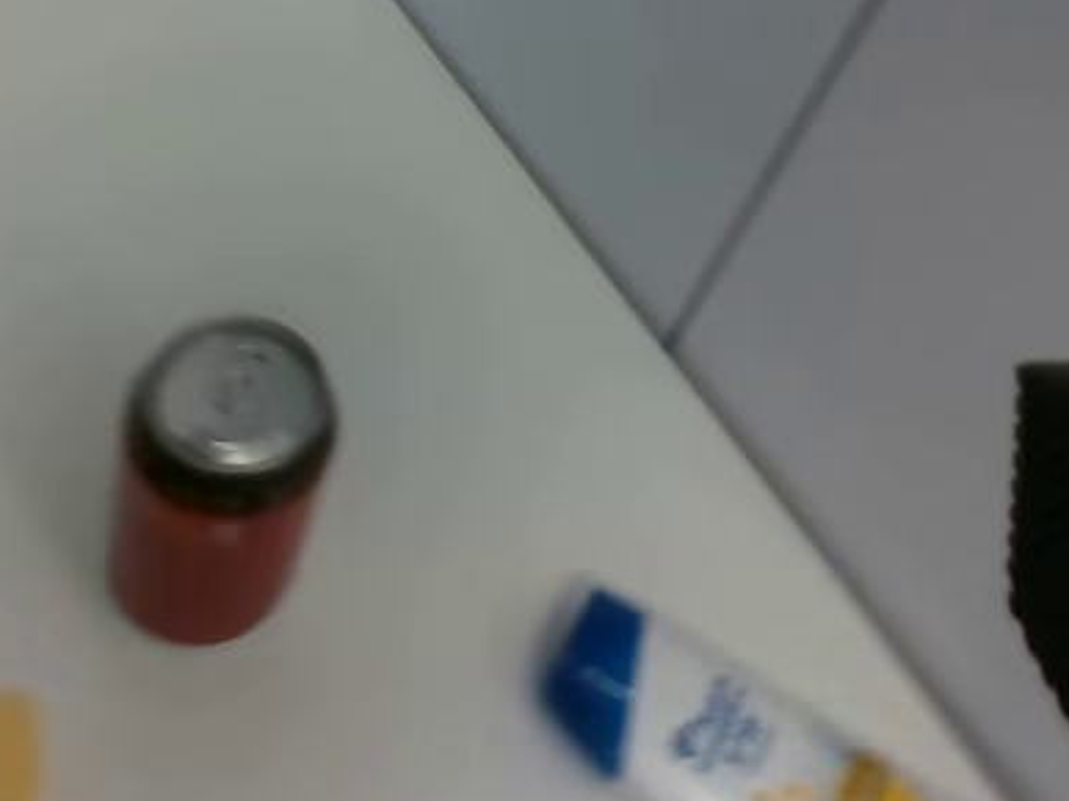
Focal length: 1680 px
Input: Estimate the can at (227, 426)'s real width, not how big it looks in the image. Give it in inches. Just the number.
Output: 2.4
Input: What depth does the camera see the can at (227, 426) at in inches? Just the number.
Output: 19.5
